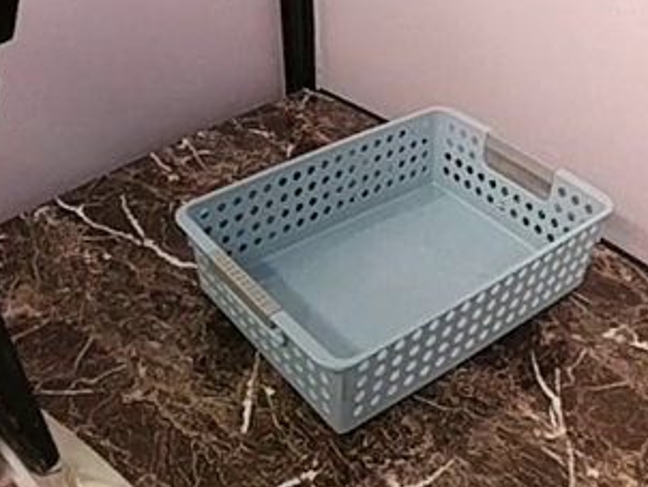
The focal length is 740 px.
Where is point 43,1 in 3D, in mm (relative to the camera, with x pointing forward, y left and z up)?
(672, 271, 248)

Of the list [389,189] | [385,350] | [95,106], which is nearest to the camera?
[385,350]

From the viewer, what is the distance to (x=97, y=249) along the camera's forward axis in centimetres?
65.3

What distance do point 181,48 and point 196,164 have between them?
0.151m

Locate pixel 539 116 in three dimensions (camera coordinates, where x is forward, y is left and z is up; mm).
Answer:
(697, -212, 126)

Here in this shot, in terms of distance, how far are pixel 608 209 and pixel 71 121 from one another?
54.2 centimetres

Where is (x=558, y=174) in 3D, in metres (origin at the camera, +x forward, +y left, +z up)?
(0.599, -0.198, 0.060)

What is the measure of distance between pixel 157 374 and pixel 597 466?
32.7 centimetres

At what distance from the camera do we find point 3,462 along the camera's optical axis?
10.1 cm

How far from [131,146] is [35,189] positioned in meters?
0.126

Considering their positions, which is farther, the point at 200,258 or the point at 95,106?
the point at 95,106

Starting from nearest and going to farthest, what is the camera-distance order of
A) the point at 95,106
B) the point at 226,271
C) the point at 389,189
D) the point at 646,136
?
the point at 226,271
the point at 646,136
the point at 389,189
the point at 95,106

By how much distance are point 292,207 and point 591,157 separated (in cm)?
28.8

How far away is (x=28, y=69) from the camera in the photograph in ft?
2.271

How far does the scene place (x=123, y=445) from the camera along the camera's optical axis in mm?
480

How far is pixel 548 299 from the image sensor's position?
0.577m

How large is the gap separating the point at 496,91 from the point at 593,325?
266mm

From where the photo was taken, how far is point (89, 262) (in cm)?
63.9

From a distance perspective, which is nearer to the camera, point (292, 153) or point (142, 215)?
point (142, 215)

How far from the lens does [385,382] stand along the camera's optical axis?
479 mm

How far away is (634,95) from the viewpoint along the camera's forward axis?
0.605 m

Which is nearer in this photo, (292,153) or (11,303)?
(11,303)

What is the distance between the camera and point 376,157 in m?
0.665
